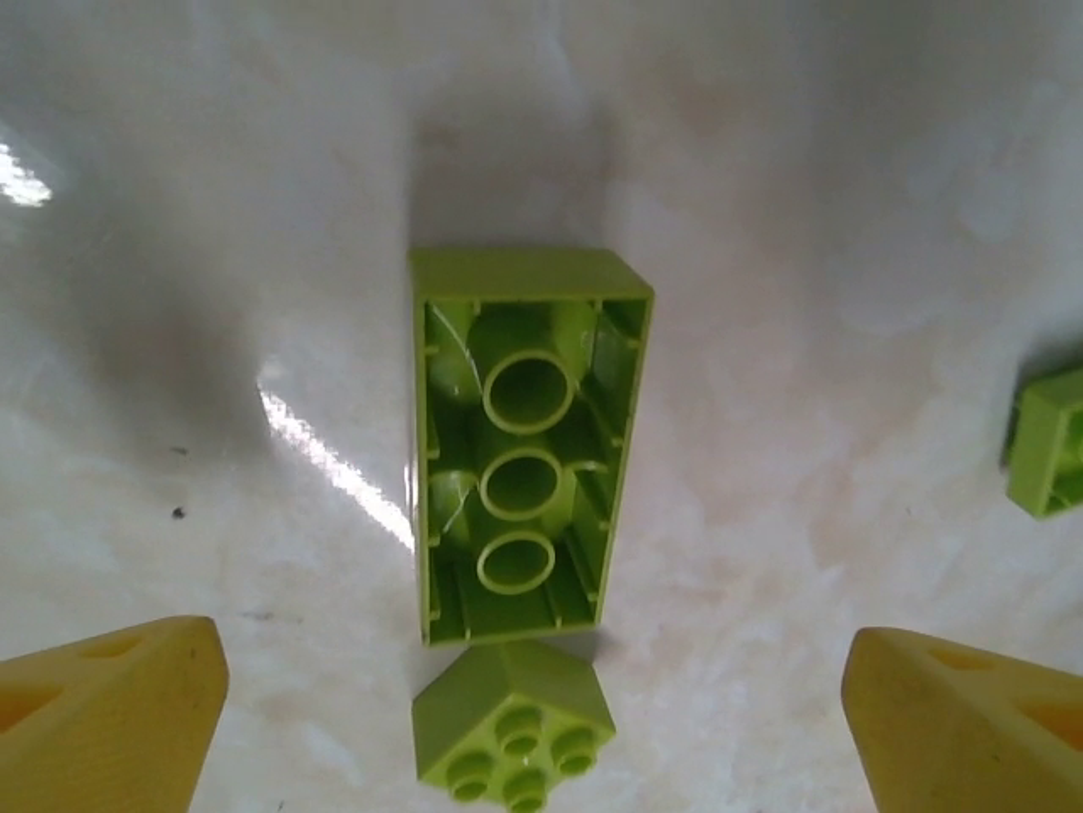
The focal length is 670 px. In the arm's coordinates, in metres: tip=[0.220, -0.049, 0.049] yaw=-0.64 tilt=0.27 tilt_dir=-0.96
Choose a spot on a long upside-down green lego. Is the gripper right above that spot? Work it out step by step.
Long upside-down green lego: pixel (525, 449)
Where the gripper would land: (506, 562)
Gap right in the image: about 0.003 m
Gap up in the image: about 0.022 m
Image right, in the arm's axes = (cos(yaw), sin(yaw)) = (cos(-0.64), sin(-0.64)) = (0.802, -0.597)
Image up, in the arm's axes = (-sin(yaw), cos(yaw)) = (0.597, 0.802)
Move = gap right * image right + gap up * image up = 0.003 * (0.802, -0.597) + 0.022 * (0.597, 0.802) = (0.016, 0.016) m
Target = tip + move = (0.220, -0.049) + (0.016, 0.016) = (0.236, -0.033) m
Length of the move = sqrt(0.016^2 + 0.016^2) = 0.023 m
Lined up (within 0.02 m)? 0.023 >= 0.02, so no
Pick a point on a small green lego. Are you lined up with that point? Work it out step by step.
Small green lego: pixel (513, 720)
Where the gripper would land: (506, 562)
Gap right in the image: about 0.001 m
Gap up in the image: about -0.044 m
Image right, in the arm's axes = (cos(yaw), sin(yaw)) = (cos(-0.64), sin(-0.64)) = (0.802, -0.597)
Image up, in the arm's axes = (-sin(yaw), cos(yaw)) = (0.597, 0.802)
Move = gap right * image right + gap up * image up = 0.001 * (0.802, -0.597) + (-0.044) * (0.597, 0.802) = (-0.025, -0.036) m
Target = tip + move = (0.220, -0.049) + (-0.025, -0.036) = (0.195, -0.085) m
Length of the move = sqrt((-0.025)^2 + (-0.036)^2) = 0.044 m
Lined up (within 0.02 m)? 0.044 >= 0.02, so no
